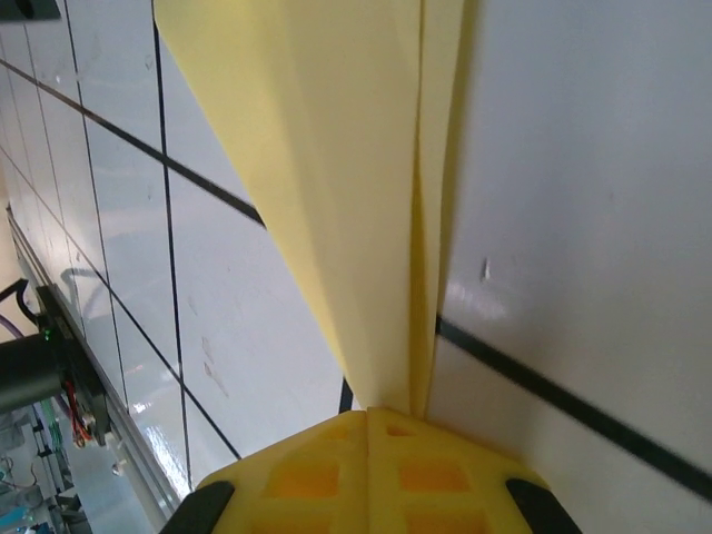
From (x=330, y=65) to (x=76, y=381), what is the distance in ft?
1.37

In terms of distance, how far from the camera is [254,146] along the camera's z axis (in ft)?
0.34

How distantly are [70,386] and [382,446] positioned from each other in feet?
1.39

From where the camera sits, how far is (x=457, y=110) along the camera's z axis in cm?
6.5

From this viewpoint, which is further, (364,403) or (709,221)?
(364,403)

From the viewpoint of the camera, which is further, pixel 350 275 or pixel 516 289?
pixel 350 275

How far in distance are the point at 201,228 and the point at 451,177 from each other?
0.10 meters

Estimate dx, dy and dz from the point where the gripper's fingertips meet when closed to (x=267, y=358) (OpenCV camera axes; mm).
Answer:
(-28, -9, 36)

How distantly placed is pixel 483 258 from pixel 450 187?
0.040 feet

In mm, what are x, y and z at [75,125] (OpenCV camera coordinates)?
(-147, -77, 228)

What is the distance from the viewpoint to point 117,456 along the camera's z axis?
0.36 metres

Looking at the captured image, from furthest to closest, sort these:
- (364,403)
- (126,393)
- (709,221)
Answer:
(126,393) → (364,403) → (709,221)

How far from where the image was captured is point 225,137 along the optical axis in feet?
0.37

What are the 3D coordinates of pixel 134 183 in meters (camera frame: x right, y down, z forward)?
(-0.091, -0.037, 0.180)

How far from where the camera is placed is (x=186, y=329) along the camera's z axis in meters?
0.17

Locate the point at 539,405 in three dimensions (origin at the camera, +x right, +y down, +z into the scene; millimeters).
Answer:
(28, 20, 67)

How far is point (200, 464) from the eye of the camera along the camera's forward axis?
8.10 inches

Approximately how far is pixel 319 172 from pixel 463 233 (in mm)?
32

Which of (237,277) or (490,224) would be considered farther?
(237,277)

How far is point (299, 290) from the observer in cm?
10.9

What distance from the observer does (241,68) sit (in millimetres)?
98

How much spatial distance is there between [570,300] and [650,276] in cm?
1.0

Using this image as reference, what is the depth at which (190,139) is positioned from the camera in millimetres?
132

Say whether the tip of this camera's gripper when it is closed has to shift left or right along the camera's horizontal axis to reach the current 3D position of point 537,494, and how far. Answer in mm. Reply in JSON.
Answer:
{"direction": "right", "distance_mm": 23}

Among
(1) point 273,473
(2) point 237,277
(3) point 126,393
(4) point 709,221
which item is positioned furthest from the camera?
(3) point 126,393

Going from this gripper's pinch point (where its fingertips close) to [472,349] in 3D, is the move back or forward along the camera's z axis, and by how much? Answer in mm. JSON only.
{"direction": "back", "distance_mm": 19}

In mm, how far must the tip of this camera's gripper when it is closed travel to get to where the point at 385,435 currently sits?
16
